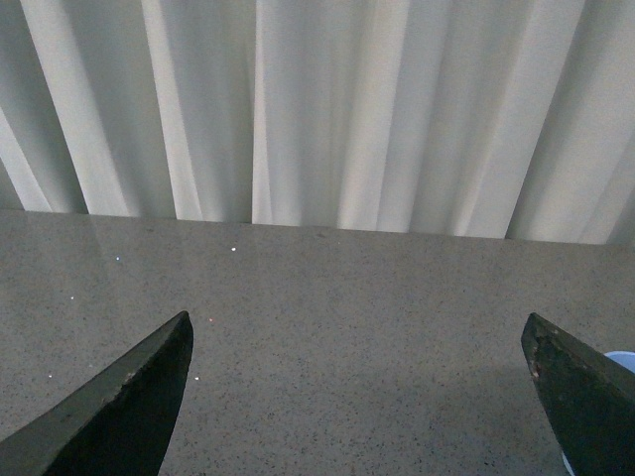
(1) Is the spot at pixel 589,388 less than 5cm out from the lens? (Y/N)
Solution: N
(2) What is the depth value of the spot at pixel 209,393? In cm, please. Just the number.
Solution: 39.1
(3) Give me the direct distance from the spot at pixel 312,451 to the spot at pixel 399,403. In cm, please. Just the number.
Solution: 10.0
